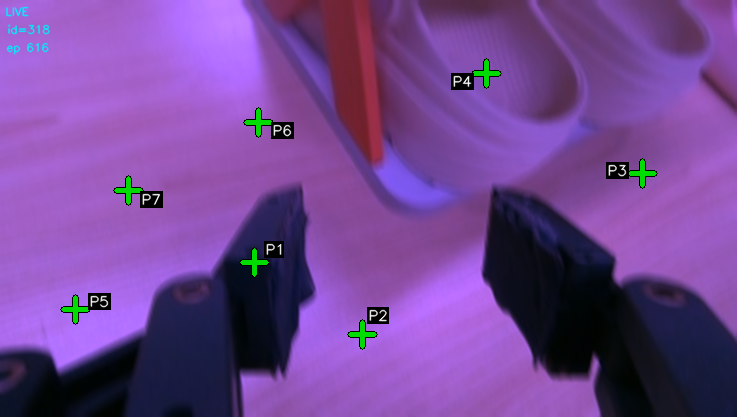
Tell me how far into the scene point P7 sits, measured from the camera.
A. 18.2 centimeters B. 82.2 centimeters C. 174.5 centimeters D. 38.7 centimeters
A
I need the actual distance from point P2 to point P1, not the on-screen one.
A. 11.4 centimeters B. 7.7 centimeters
A
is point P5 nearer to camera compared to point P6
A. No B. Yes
B
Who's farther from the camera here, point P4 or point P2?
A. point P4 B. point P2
A
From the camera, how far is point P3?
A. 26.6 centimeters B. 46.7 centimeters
A
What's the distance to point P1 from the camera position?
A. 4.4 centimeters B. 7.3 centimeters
B
